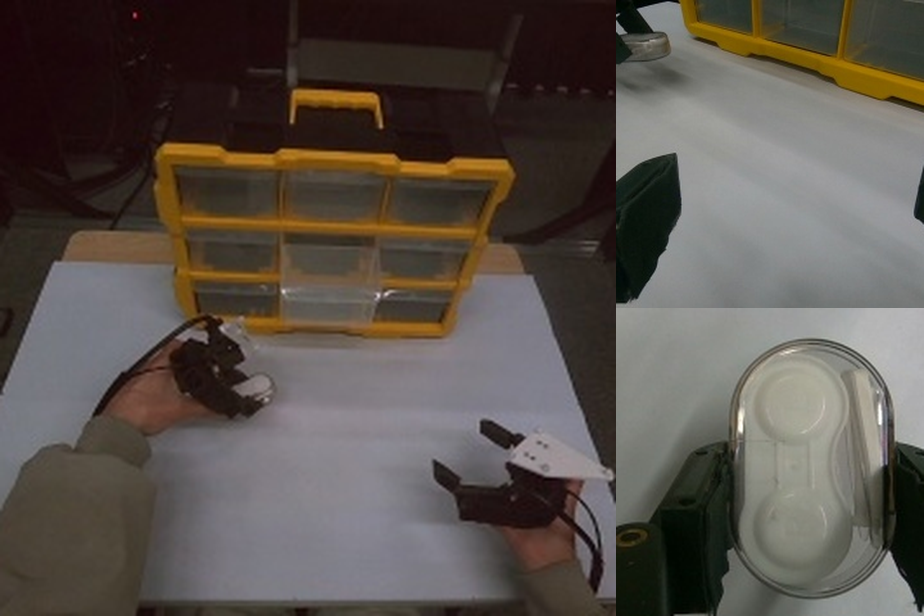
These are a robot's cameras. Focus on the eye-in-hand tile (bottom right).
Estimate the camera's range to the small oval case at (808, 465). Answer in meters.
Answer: 0.081 meters
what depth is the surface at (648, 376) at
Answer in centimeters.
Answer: 15.3 centimeters
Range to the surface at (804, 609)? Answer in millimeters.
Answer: 139 millimeters
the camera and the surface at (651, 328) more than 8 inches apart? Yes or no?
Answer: no
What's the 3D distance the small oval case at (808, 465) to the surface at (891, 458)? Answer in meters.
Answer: 0.019 meters
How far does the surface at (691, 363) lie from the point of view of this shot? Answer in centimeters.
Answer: 15.5 centimeters
